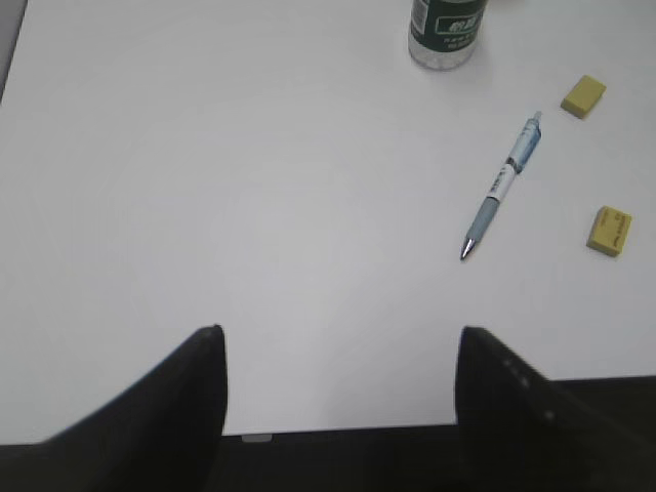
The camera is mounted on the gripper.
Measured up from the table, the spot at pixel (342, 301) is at 0.0 cm.
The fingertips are 24.4 cm off the table.
